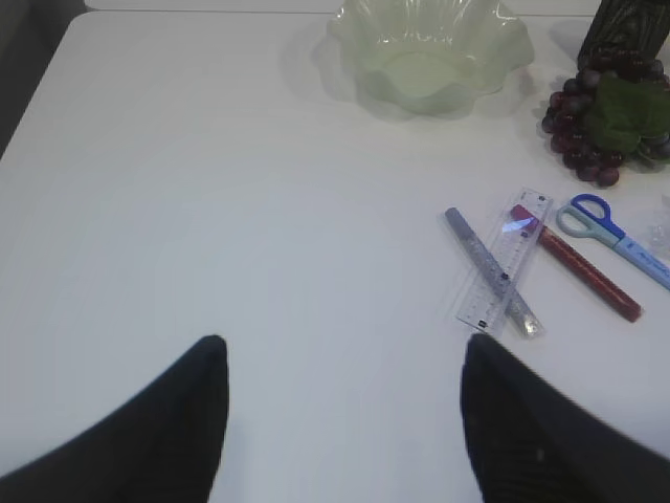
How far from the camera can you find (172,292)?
1.337 feet

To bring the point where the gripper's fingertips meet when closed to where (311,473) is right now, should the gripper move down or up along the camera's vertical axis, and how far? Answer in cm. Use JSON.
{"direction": "down", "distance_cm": 11.9}

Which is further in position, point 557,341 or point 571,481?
point 557,341

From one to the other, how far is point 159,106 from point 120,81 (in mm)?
66

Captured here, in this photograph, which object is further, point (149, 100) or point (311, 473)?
point (149, 100)

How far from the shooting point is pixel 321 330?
1.279 feet

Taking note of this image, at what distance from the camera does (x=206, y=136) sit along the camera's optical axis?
524 mm

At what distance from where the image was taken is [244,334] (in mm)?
386

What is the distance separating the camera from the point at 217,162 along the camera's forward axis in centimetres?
50.1

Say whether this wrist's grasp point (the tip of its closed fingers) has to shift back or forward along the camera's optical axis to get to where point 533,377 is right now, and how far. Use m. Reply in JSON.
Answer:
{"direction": "back", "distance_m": 0.023}

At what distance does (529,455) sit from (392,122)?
49.1 cm

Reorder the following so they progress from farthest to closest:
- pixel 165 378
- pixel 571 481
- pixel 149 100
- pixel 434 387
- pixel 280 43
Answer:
1. pixel 280 43
2. pixel 149 100
3. pixel 434 387
4. pixel 165 378
5. pixel 571 481

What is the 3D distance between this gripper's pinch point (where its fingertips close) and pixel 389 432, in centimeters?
24.7

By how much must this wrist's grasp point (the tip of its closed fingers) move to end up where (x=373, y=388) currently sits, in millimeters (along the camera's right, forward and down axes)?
(24, 242, 76)

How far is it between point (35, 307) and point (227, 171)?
197 mm

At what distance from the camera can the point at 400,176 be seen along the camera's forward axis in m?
0.498

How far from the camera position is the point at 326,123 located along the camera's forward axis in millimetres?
544

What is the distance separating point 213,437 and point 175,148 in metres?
0.444

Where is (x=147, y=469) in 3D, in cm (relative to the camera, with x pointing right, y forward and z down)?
(-2.7, 7.4, 3.4)

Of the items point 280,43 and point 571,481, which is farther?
point 280,43

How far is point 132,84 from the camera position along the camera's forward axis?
0.572 metres

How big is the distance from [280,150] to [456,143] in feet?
0.595

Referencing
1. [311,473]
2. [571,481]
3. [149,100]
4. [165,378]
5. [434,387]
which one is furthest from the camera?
[149,100]

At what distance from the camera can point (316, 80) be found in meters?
0.590

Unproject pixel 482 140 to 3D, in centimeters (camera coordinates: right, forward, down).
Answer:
(15.1, 53.3, -9.7)

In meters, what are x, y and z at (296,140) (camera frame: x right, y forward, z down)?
(-0.039, 0.525, -0.096)

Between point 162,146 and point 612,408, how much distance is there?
445 millimetres
